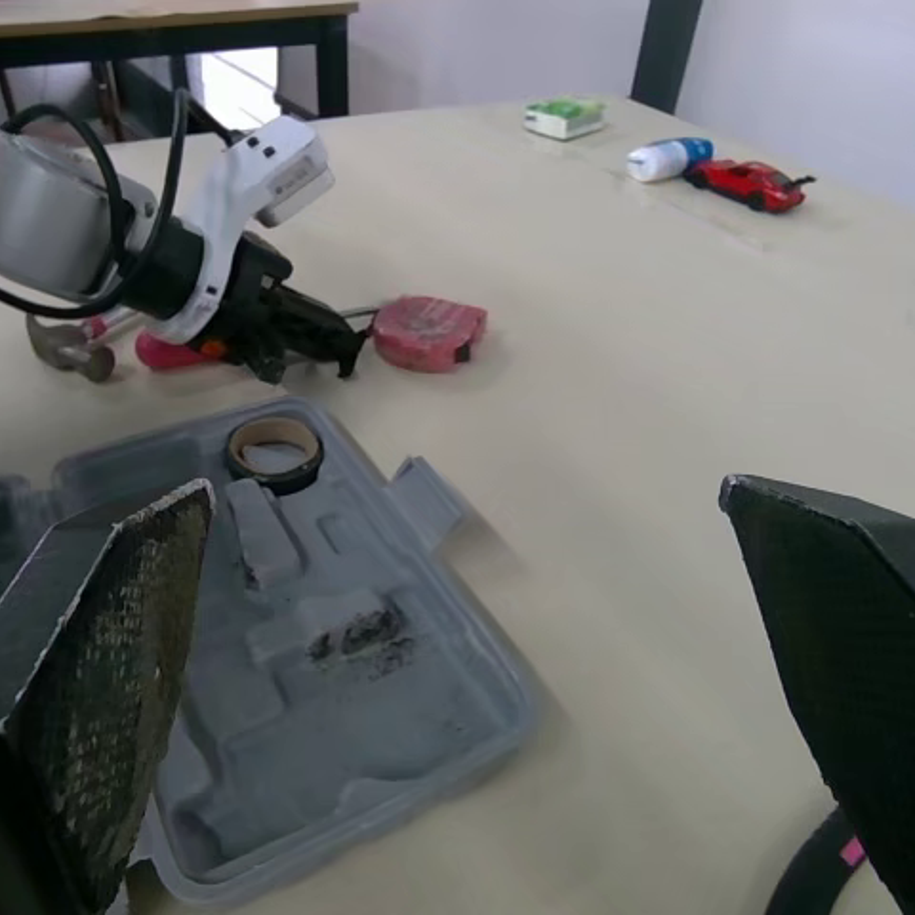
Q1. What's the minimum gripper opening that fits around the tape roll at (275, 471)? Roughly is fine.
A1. Approximately 4 cm

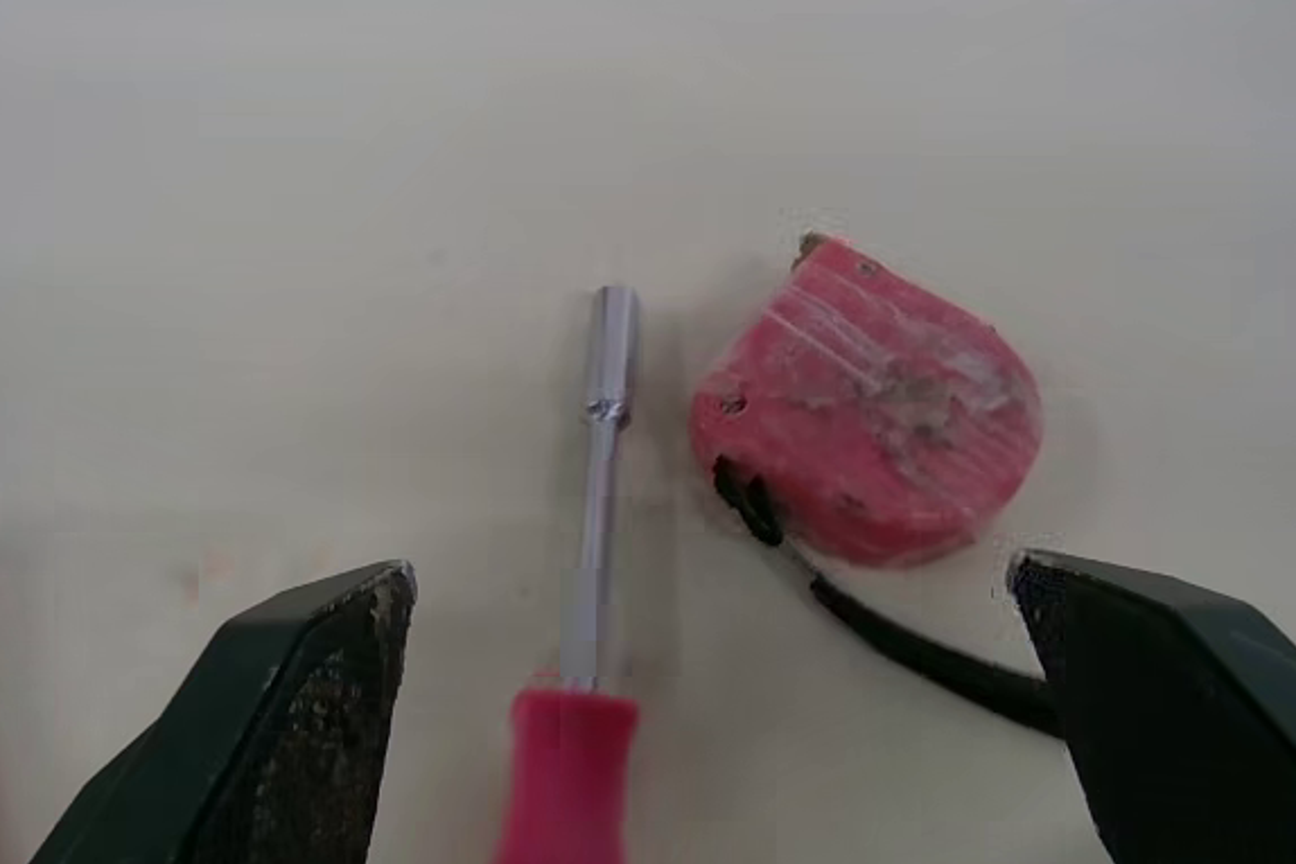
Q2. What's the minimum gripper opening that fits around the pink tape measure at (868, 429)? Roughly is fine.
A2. Approximately 5 cm

